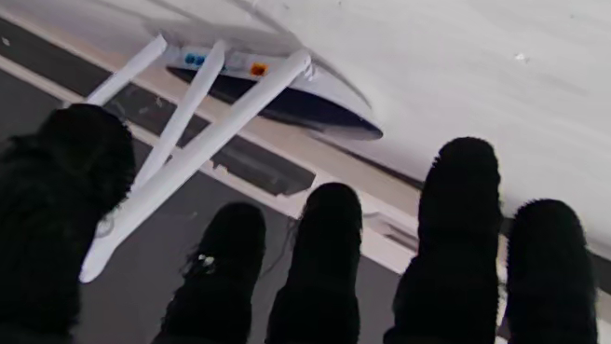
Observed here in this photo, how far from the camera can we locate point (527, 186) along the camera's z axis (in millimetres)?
443

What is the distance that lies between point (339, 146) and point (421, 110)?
24.8cm

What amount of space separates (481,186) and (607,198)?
0.33m

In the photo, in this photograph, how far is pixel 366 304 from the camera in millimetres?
625

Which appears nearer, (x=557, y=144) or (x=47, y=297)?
(x=47, y=297)

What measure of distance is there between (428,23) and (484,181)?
0.15 meters

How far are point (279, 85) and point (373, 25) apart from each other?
2.95 inches

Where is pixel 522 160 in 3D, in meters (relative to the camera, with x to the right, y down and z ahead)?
(0.156, -0.009, 0.388)

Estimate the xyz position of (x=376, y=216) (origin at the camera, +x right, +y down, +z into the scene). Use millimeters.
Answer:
(84, 53, 634)

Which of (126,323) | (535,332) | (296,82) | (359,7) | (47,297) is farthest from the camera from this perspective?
(126,323)

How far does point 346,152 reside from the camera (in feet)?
2.08

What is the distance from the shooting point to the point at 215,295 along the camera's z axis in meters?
0.12

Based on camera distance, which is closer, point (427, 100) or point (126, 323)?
point (427, 100)

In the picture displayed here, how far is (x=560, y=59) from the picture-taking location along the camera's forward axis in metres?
0.24

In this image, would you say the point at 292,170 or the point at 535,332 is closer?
the point at 535,332

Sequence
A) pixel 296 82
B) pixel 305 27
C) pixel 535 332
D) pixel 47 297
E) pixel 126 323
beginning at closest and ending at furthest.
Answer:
pixel 47 297
pixel 535 332
pixel 305 27
pixel 296 82
pixel 126 323

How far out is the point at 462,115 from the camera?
344 millimetres

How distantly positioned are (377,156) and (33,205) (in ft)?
1.62

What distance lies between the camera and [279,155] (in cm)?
63.3

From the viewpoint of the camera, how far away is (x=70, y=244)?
0.204ft

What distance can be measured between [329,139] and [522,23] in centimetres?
39.0

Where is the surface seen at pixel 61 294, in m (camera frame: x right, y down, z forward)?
(-0.029, 0.014, 0.059)

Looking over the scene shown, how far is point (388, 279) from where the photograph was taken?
24.96 inches
